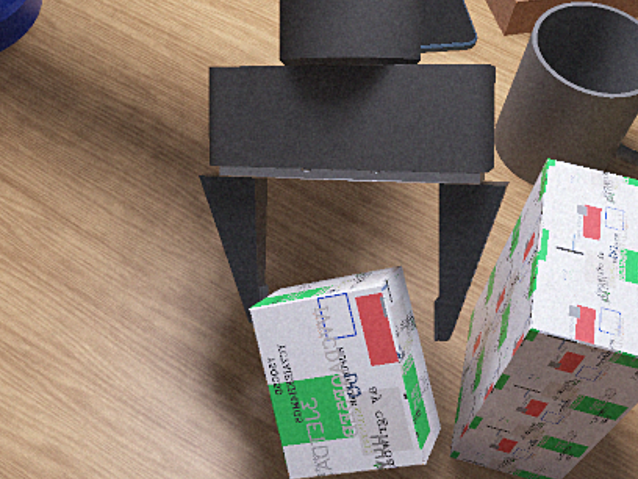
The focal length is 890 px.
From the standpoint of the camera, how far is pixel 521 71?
58.6 cm

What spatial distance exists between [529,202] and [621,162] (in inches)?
8.94

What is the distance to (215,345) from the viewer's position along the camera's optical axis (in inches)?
21.55

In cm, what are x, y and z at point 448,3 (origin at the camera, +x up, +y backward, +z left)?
(19.1, -71.0, -10.5)

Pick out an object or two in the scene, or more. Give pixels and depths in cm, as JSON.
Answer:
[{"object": "mug", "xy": [576, 113], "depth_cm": 56.1}]

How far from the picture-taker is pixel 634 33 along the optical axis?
0.586 m

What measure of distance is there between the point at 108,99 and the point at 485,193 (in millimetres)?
334

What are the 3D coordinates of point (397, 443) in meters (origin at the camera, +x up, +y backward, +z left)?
(-0.094, -0.426, -0.036)

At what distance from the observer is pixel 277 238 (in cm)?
59.0

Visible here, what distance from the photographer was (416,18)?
0.412m

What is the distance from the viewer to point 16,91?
636 mm

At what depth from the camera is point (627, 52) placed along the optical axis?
0.599 meters

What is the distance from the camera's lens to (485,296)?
0.530m
